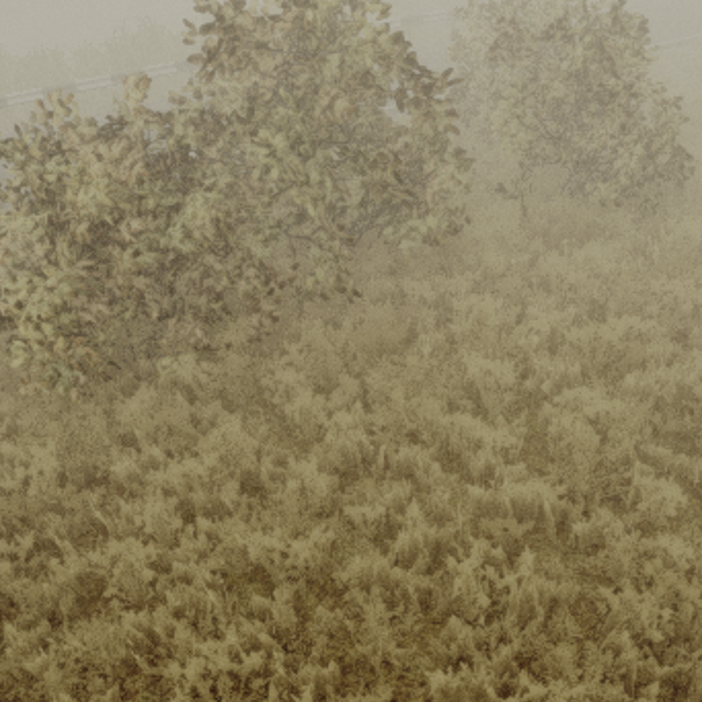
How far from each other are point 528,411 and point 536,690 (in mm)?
3456

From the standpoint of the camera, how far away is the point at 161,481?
5575 millimetres

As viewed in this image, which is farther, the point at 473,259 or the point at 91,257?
the point at 473,259

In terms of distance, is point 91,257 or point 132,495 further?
point 91,257

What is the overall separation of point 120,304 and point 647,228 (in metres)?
7.20

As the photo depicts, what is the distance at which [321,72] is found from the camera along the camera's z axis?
7889mm

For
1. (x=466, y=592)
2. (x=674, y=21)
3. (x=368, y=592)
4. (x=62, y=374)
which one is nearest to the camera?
(x=466, y=592)

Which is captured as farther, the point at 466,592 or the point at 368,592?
the point at 368,592

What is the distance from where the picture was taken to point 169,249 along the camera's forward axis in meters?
7.81

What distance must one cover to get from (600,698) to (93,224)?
6.27 meters

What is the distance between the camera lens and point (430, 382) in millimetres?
6514

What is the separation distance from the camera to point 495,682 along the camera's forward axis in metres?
3.89

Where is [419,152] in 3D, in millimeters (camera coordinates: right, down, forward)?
(849, -2371, 8649)

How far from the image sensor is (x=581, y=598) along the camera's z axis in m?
4.65

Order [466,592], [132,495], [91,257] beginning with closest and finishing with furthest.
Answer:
[466,592]
[132,495]
[91,257]

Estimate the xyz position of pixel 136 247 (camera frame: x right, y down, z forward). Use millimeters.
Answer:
(-2247, -1024, 7101)

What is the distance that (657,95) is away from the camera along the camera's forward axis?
9278mm

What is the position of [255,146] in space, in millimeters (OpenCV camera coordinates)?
(-1052, -2164, 7640)

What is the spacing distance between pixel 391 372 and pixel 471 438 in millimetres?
1386

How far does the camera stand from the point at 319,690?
4.09 m

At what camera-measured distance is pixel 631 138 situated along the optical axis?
9.42 metres

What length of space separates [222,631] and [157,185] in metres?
4.80

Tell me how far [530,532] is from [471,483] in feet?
2.50
